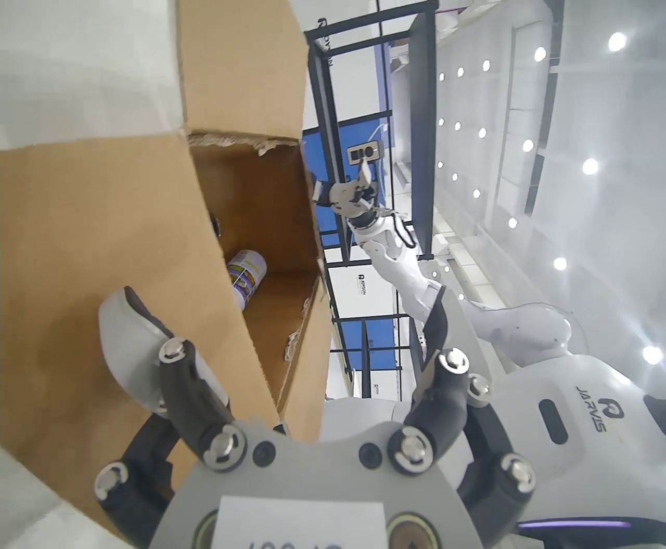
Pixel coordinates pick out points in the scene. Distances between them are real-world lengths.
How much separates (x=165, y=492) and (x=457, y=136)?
22.163ft

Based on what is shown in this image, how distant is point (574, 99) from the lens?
3.150 meters

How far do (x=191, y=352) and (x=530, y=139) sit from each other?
5.591 meters

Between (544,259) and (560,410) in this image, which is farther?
(544,259)

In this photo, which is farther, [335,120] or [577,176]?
[577,176]

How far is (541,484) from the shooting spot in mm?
313

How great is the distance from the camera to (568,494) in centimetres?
28.9

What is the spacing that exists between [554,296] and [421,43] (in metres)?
5.124

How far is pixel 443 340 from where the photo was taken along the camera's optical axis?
0.098m

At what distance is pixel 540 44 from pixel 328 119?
4.872m

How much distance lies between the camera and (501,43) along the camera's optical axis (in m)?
3.682

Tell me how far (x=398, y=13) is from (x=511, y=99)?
16.592 ft

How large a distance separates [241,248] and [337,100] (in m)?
2.877

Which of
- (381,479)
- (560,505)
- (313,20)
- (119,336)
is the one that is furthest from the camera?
(313,20)

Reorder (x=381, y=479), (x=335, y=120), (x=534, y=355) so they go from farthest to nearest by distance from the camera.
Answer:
(x=335, y=120)
(x=534, y=355)
(x=381, y=479)

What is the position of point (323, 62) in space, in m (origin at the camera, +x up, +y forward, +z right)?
(0.846, 0.933, 0.022)

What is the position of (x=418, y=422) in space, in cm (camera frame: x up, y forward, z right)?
(-3.7, 6.4, 2.6)

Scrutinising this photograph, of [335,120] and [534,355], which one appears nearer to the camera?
[534,355]

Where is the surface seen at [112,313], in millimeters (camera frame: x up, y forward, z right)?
(-11, 77, -66)

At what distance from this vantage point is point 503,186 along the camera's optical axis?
14.750 feet

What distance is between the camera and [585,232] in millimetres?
3636

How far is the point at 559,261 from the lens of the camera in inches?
156.26

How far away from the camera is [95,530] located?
184 mm
